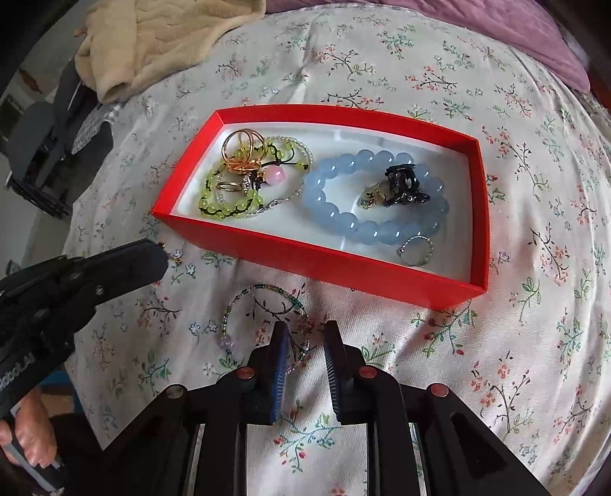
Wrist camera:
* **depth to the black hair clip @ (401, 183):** 10.3 cm
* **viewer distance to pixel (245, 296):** 15.4 cm
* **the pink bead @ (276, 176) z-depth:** 12.8 cm
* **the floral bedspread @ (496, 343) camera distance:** 10.6 cm
